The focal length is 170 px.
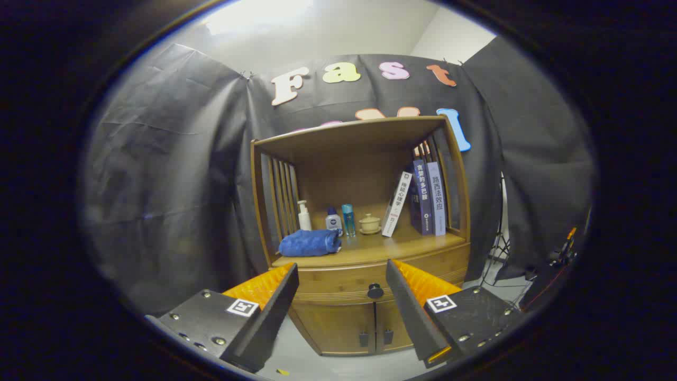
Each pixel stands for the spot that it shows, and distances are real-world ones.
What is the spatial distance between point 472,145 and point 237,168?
1.307 metres

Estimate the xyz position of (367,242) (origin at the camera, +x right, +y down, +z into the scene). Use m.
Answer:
(0.083, 0.168, 0.543)

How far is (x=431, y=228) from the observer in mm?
496

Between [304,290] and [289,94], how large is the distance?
42.88 inches

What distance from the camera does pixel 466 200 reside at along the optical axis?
37.1 cm

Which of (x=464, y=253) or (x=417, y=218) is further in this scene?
(x=417, y=218)

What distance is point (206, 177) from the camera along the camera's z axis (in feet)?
1.848

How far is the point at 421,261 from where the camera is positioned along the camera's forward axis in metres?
0.368

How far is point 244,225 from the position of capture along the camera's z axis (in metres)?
0.755

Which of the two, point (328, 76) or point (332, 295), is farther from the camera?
point (328, 76)

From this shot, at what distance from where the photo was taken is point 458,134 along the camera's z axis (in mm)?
757

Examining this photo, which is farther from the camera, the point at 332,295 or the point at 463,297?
the point at 332,295

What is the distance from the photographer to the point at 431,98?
0.763m

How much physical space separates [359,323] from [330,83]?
4.177 ft

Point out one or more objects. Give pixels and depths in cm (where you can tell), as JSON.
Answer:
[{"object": "stand", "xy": [497, 248]}, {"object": "small blue-capped bottle", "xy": [333, 219], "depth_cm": 68.2}, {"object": "small lidded cup", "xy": [369, 223], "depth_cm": 63.4}, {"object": "wooden top shelf", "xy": [349, 133], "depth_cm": 45.8}, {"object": "countertop", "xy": [402, 244], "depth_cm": 46.3}, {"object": "wooden cabinet", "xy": [328, 328]}]

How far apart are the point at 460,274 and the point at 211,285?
2.920ft

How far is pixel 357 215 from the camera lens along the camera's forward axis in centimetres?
74.2

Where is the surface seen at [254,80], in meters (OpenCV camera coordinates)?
(-0.632, -0.960, 0.833)
